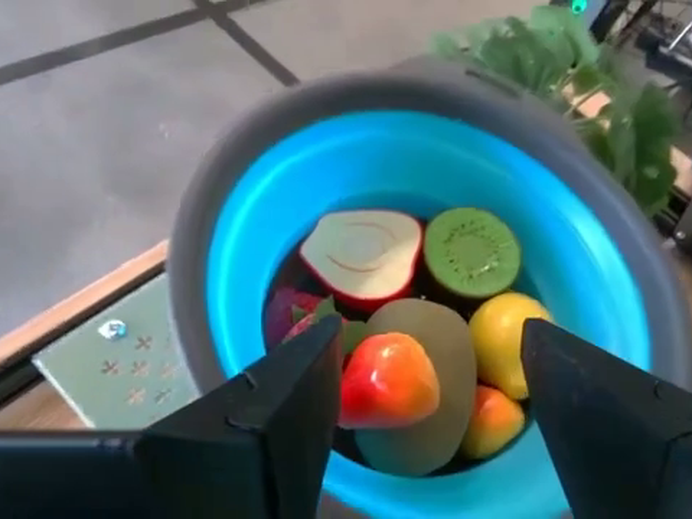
how far left right up down to get on the orange-red fruit @ (389, 384)
A rough figure will do. left 1 cm and down 3 cm
How far does the arm still need to advance before the fingertips are even with the orange-red fruit @ (389, 384)? A rough figure will do. 3 cm
